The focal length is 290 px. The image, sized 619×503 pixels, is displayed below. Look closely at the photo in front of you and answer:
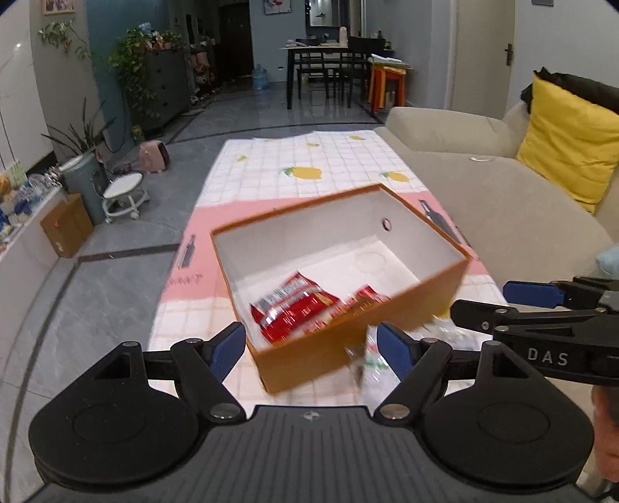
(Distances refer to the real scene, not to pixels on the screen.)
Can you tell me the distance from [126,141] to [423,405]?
3.17m

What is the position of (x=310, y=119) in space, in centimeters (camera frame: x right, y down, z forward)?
(-0.7, -137.9, 263.0)

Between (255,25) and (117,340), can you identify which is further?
(255,25)

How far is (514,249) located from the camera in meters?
0.52

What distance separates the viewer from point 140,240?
122.5cm

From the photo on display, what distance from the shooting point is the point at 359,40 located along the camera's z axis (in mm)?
2370

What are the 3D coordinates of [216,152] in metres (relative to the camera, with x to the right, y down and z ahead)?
(-0.715, -0.804, 2.007)

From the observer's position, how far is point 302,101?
325.6cm

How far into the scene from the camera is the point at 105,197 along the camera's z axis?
4.096ft

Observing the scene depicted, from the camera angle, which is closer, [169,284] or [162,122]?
[169,284]

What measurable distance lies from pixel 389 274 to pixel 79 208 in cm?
160.3

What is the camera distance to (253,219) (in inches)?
16.10

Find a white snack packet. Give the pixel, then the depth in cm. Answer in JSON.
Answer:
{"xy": [372, 363], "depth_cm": 29.5}

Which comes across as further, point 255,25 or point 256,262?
point 255,25

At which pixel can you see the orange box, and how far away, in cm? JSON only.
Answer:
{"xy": [426, 298], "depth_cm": 33.3}

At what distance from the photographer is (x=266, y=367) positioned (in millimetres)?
269

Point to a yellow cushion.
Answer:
[568, 142]

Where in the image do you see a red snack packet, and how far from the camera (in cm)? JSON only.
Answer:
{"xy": [294, 305], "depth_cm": 40.0}

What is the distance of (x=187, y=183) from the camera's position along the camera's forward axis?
1632 mm

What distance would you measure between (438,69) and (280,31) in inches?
124.33

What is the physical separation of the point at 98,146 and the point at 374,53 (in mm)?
2846
